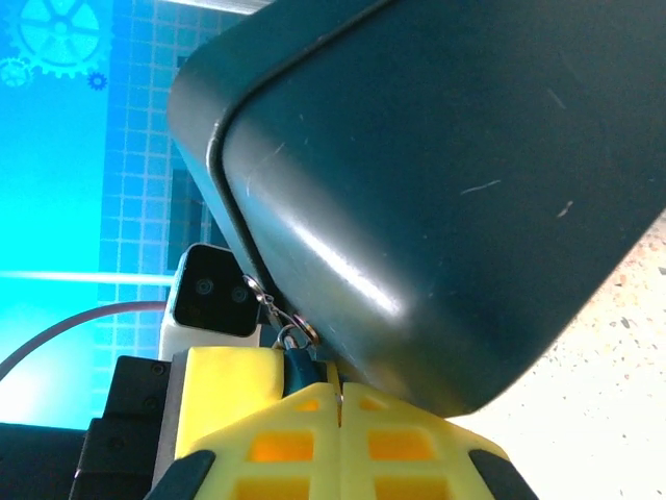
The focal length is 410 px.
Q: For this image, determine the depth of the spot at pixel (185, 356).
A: The depth is 14.6 cm.
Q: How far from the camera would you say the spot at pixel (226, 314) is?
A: I'd estimate 20.1 cm.
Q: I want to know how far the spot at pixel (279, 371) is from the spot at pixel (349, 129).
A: Close to 7.8 cm.
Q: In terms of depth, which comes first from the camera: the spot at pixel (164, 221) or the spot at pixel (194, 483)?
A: The spot at pixel (194, 483), I think.
